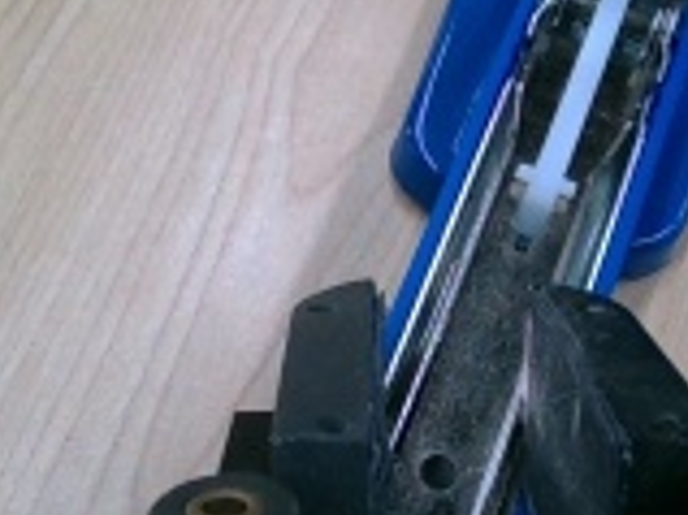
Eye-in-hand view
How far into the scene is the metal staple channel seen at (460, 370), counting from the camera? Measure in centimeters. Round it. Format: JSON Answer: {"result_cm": 11}
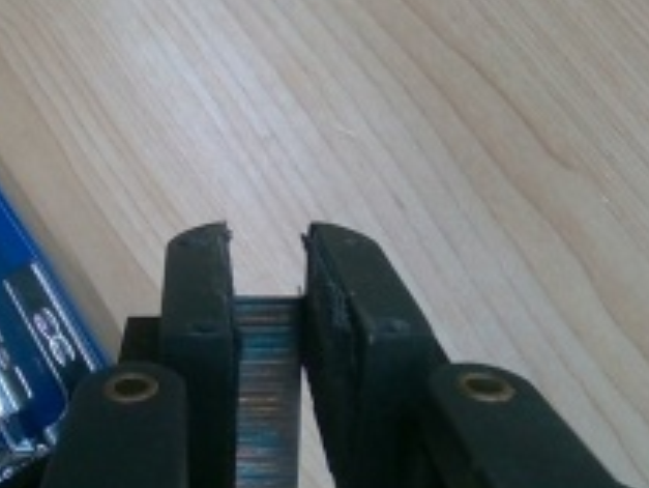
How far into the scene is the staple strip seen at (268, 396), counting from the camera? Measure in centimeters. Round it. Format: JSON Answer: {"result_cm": 9}
